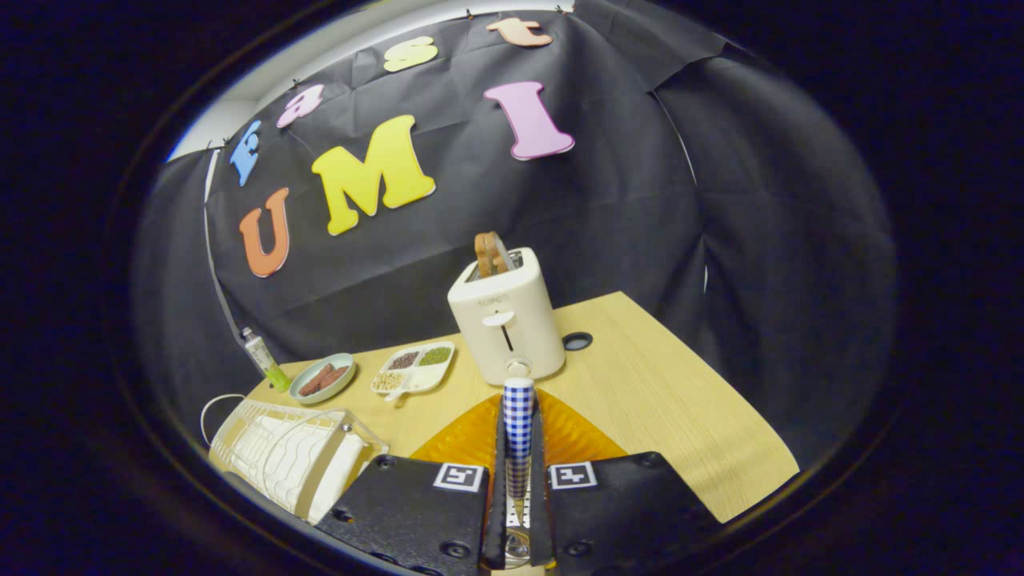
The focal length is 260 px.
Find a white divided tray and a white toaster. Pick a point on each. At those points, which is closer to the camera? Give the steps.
White divided tray: pixel (421, 377), depth: about 41.9 cm
White toaster: pixel (499, 302), depth: about 29.2 cm
Depths: 29.2 < 41.9
Closer: white toaster
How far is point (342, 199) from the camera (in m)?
0.52
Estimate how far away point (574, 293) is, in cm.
65.0
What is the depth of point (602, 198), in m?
0.58
